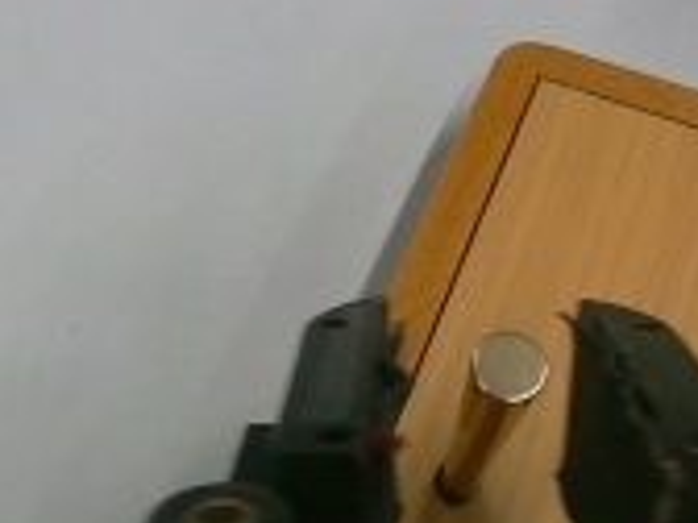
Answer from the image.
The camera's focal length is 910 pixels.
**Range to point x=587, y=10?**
20.4cm

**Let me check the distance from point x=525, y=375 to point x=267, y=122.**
12.1cm

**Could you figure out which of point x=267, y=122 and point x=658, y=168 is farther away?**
point x=267, y=122

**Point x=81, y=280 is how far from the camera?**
16.9cm

